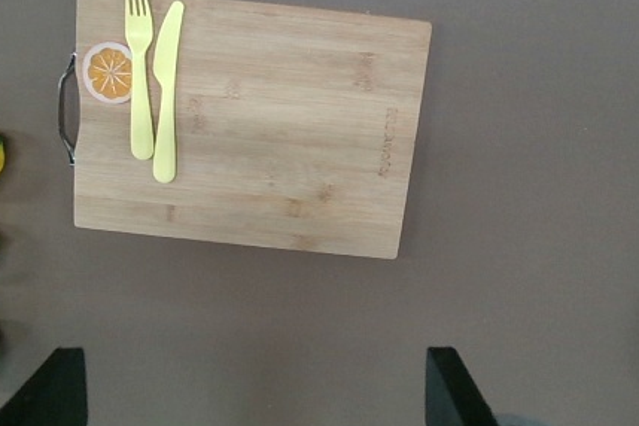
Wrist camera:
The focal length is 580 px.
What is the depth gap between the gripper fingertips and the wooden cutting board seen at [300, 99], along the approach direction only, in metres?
0.393 m.
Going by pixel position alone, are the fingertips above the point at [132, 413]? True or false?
True.
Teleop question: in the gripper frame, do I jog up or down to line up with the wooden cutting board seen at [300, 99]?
Up.
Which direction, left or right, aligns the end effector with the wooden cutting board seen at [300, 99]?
Right.
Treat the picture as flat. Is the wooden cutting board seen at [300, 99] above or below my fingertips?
Above.
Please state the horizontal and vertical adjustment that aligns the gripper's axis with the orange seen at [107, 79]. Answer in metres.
Left 0.164 m / up 0.087 m.
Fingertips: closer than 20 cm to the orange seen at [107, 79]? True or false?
False.
